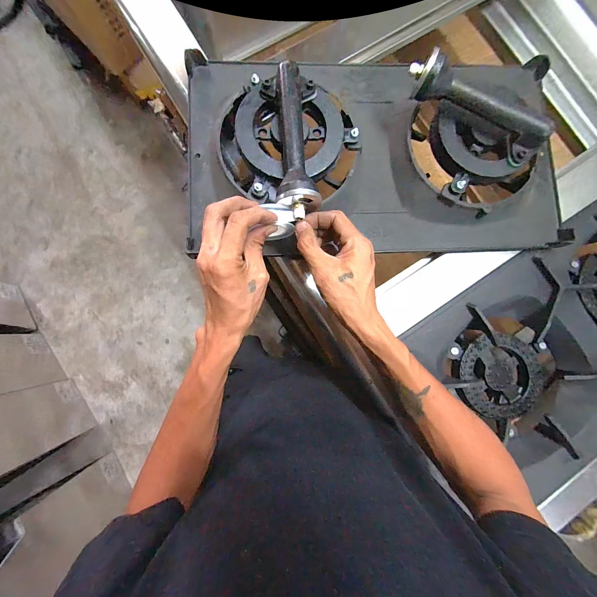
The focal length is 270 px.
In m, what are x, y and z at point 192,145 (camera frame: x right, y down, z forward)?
(-0.146, -0.211, 0.369)

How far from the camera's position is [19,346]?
48.48 inches

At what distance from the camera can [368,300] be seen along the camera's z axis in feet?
0.908

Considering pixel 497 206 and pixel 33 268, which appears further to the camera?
pixel 33 268

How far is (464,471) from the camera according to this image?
275 mm

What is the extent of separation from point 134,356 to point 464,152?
148.6cm

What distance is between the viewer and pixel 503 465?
278mm

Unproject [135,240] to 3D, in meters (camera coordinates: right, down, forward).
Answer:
(-0.851, -0.306, 1.390)

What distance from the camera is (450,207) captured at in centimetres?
36.5

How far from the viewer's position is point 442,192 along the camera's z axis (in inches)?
14.13

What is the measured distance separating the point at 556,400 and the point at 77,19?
1.837m

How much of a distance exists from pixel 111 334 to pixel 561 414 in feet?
5.247

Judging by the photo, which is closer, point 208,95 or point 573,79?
point 208,95

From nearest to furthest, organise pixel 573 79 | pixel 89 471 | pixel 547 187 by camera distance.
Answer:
pixel 547 187 < pixel 573 79 < pixel 89 471

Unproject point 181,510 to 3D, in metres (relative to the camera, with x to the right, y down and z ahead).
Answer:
(-0.127, 0.230, 0.289)

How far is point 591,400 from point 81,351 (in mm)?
1751

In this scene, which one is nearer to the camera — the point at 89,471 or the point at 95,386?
the point at 89,471

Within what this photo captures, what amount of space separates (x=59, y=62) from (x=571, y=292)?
2.259 meters

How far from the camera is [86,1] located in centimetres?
100.9

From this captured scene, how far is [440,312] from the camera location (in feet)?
1.266

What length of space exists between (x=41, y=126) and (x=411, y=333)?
2.033m

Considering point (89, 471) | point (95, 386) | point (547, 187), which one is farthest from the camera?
point (95, 386)

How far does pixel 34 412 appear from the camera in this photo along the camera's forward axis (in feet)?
4.271
